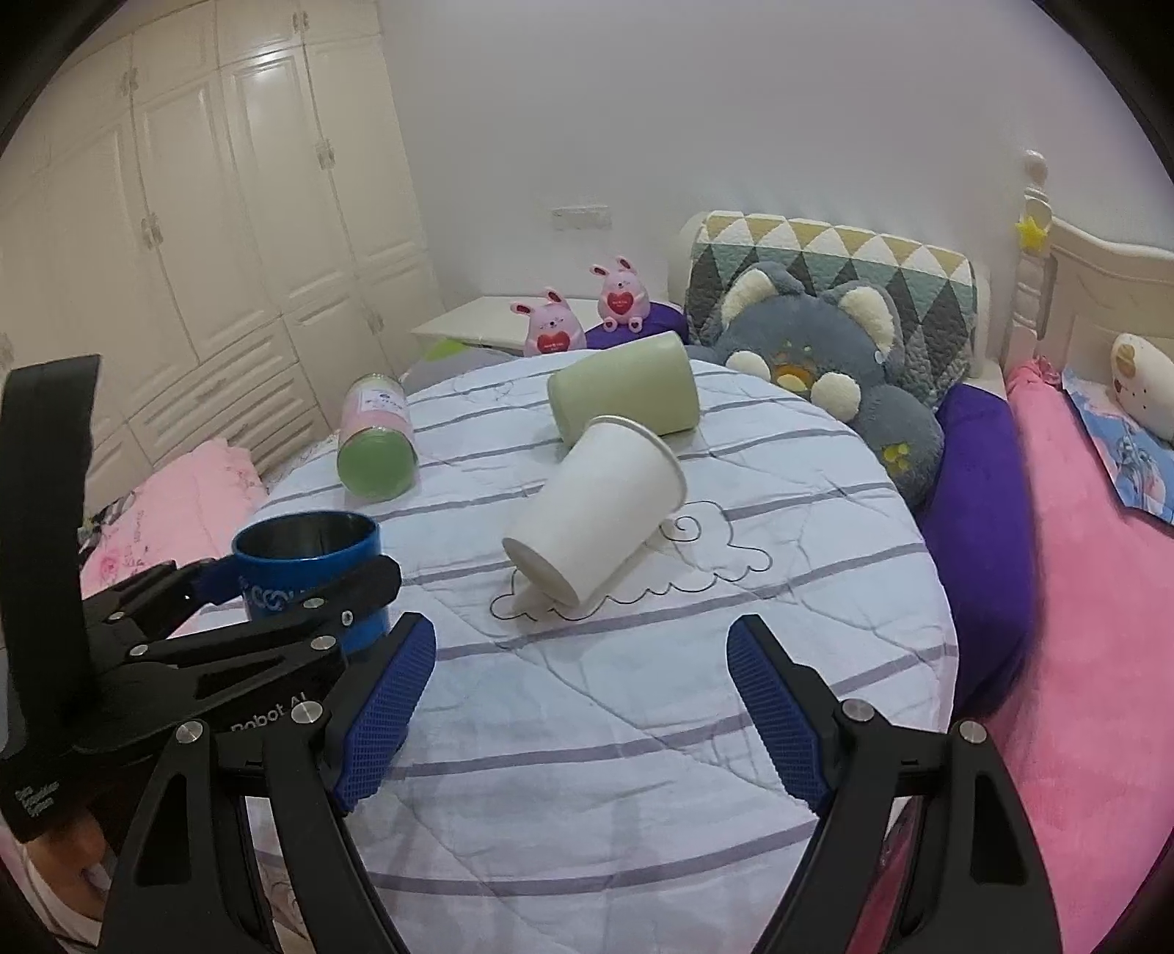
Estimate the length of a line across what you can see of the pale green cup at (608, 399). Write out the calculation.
Physical span ≈ 10.4 cm
Endpoints: (554, 416), (692, 375)
Apparent span = √((692 - 554)² + (416 - 375)²) = 144 px
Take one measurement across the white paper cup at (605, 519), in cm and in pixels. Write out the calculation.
Physical span ≈ 5.9 cm
Endpoints: (556, 470), (635, 550)
Apparent span = √((635 - 556)² + (550 - 470)²) = 112 px
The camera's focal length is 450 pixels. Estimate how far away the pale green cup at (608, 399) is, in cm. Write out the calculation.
Distance = focal length × physical span / apparent span = 450 × 10.4 / 144 = 32.5 cm
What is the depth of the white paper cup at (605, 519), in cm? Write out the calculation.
Distance = focal length × physical span / apparent span = 450 × 5.9 / 112 = 23.7 cm
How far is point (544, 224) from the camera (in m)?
1.37
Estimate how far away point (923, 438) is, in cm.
55.1
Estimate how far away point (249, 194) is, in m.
1.09
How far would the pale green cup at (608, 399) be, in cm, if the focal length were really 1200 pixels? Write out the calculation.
Distance = focal length × physical span / apparent span = 1200 × 10.4 / 144 = 86.7 cm
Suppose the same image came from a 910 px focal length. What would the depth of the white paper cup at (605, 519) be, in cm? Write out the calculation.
Distance = focal length × physical span / apparent span = 910 × 5.9 / 112 = 47.9 cm
